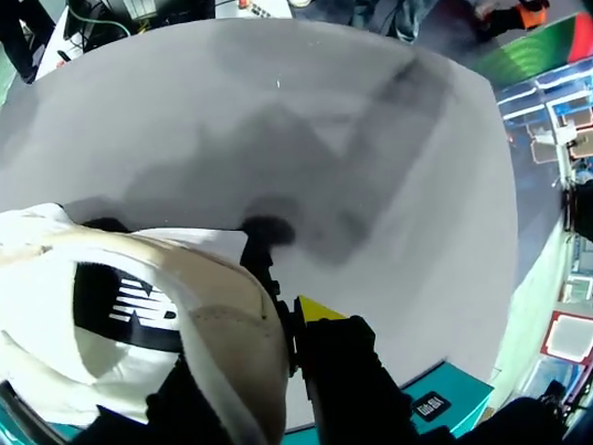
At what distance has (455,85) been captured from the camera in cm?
33.5

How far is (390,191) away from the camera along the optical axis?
280 millimetres

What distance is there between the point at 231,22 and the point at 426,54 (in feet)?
1.188

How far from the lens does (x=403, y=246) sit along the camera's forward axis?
0.943ft

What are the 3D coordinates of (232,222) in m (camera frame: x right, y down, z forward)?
(-0.064, 0.000, 0.229)

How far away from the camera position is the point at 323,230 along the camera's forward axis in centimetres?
25.5

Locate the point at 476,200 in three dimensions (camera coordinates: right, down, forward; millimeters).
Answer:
(338, -37, 341)

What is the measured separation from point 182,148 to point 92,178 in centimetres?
11.7

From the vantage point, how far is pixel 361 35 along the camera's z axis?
0.892 ft

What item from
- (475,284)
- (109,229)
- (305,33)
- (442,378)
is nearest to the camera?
(109,229)

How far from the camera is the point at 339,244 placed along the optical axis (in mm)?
261

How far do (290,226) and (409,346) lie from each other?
0.887ft

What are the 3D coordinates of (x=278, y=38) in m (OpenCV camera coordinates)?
(-0.021, -0.242, 0.237)

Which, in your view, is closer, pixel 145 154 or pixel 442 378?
pixel 145 154

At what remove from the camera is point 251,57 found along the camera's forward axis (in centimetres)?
22.8

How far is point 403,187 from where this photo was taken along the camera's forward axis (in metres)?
0.286

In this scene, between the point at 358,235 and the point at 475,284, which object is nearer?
the point at 358,235

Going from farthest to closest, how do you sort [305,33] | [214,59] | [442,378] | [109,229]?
1. [442,378]
2. [305,33]
3. [214,59]
4. [109,229]

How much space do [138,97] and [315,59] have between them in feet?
0.741

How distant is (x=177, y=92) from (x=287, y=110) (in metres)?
0.130

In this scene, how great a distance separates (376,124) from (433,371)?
0.446 meters

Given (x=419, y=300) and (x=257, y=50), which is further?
(x=419, y=300)

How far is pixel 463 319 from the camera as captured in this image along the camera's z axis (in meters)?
0.341
